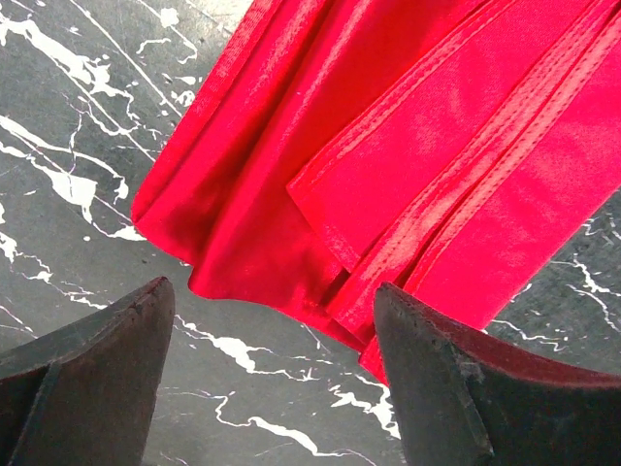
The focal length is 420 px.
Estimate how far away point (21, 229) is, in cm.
18.2
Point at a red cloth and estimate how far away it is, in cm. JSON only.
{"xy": [410, 135], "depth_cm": 17.6}
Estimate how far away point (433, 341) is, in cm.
9.3
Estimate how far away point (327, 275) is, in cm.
19.7
